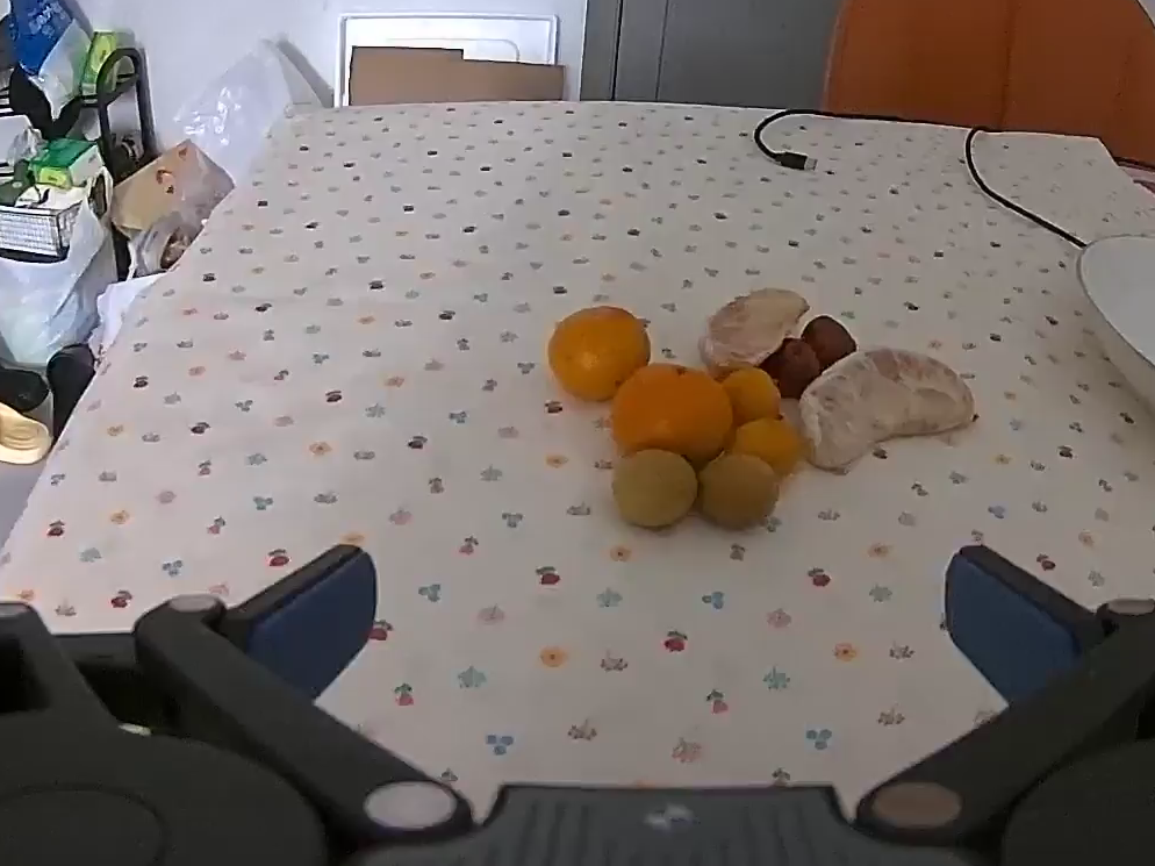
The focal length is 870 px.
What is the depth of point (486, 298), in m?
0.399
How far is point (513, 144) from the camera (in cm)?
56.4
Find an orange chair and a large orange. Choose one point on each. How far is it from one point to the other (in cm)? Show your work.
Orange chair: at (1010, 43), depth ≈ 88.3 cm
Large orange: at (669, 412), depth ≈ 29.8 cm
Difference across the image ≈ 53.2 cm
Depth difference = 88.3 − 29.8 = 58.5 cm
Straight-line distance = √(difference across the image² + depth difference²) = √(53.2² + 58.5²) = 79.1 cm
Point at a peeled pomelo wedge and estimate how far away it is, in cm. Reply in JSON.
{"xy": [882, 406], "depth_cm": 34.1}
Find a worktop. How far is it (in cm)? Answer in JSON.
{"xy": [443, 293], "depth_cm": 39.8}
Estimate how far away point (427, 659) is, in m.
0.234
